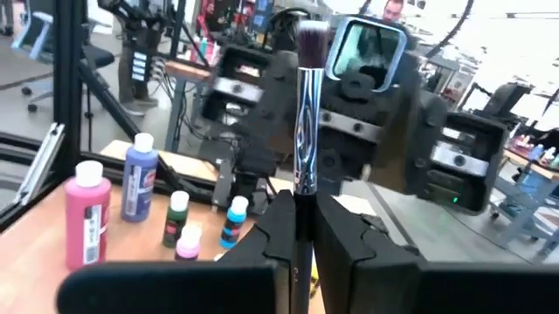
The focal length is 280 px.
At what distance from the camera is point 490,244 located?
2746 millimetres

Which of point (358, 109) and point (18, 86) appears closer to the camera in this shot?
point (358, 109)

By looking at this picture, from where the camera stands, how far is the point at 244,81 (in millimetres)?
191

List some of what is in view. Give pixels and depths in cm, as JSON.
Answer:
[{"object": "held brush", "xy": [305, 131], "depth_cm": 9.5}]

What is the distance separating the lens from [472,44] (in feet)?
14.437

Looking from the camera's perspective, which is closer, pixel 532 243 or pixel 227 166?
pixel 227 166

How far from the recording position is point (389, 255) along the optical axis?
2.40 inches

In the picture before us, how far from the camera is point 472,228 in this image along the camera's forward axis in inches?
115.56

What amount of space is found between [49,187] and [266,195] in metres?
0.421

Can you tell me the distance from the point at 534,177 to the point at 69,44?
3.552 meters

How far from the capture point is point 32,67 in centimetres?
301.3

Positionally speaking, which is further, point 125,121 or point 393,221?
point 393,221

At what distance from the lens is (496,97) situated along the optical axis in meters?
3.296

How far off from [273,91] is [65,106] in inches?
19.87

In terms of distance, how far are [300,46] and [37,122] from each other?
9.379ft

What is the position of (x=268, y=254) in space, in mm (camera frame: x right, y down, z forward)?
(-2, 21, 61)

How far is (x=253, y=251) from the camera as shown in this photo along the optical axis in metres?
0.061

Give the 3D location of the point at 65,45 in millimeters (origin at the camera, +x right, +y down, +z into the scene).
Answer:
(-356, -182, 469)
